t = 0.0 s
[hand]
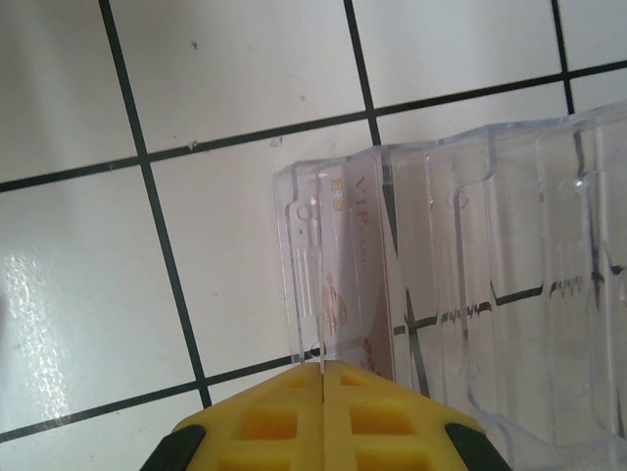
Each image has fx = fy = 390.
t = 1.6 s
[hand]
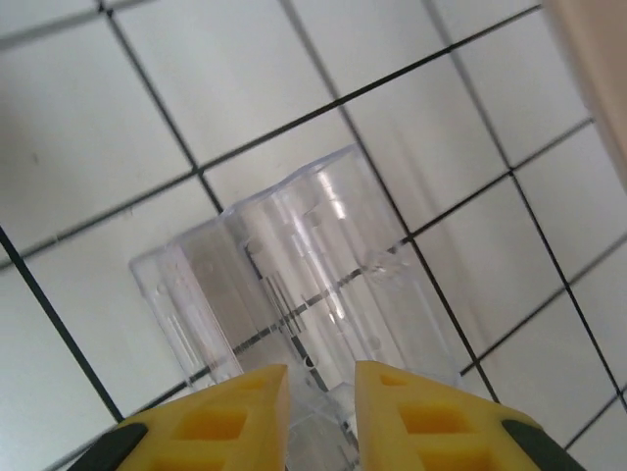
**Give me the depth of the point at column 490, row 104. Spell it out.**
Two hundred eighty-three millimetres.

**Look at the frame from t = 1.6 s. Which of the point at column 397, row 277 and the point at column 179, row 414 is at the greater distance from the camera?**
The point at column 397, row 277.

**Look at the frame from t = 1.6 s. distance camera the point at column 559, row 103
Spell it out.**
Three hundred four millimetres.

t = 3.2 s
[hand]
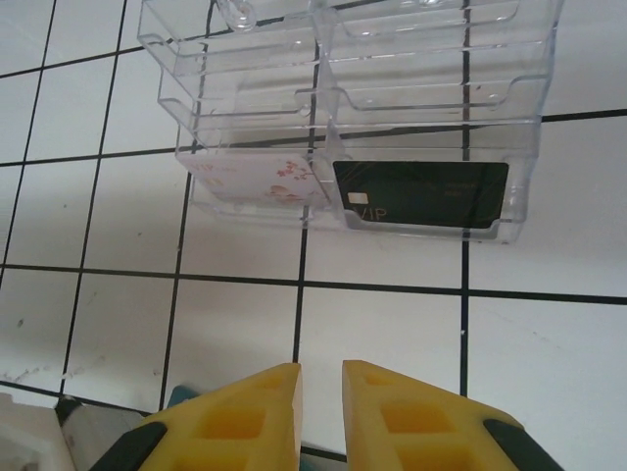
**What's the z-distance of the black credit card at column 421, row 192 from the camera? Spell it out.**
Two hundred two millimetres.

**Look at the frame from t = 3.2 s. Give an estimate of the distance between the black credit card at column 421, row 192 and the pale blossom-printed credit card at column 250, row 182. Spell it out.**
One hundred six millimetres.

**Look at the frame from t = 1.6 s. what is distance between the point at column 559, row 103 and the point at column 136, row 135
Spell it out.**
Three hundred eleven millimetres.

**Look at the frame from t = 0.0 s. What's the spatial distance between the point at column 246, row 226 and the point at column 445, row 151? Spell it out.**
Ninety-seven millimetres.

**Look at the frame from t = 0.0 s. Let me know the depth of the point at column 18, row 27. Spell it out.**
One hundred fifty-one millimetres.

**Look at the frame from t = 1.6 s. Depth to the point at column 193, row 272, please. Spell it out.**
Two hundred sixteen millimetres.

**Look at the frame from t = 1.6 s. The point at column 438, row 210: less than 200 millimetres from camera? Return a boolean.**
False

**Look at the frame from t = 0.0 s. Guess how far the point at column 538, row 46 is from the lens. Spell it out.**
One hundred eighty-three millimetres.

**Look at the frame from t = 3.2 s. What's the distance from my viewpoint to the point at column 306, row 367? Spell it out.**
Two hundred forty-one millimetres.

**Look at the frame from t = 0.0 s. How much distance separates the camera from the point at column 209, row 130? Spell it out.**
One hundred sixty-four millimetres.

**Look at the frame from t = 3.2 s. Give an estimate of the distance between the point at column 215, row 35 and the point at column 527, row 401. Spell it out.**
Three hundred thirty-six millimetres.

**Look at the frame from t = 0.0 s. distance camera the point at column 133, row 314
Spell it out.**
One hundred sixty-four millimetres.

